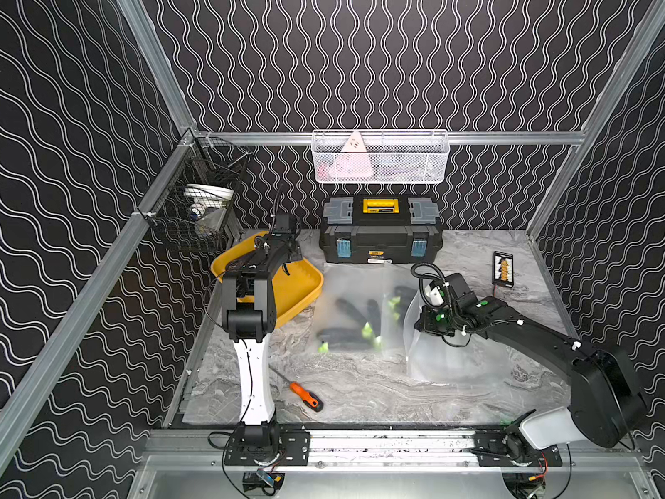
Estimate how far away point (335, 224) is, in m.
0.987
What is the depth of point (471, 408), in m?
0.826
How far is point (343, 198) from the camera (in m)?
1.074
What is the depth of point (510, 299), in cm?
103.7
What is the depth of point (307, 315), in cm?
99.7
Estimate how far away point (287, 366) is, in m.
0.893
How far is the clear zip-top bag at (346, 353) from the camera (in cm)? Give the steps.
Opposite edges: (311, 351), (380, 355)
Physical span ≈ 20.3 cm
Span in pixels = sqrt((380 - 311)^2 + (355 - 351)^2) = 69 px
Focal length ≈ 310 px
Depth = focal length * physical span / span in pixels = 310 * 20.3 / 69 = 91.2 cm
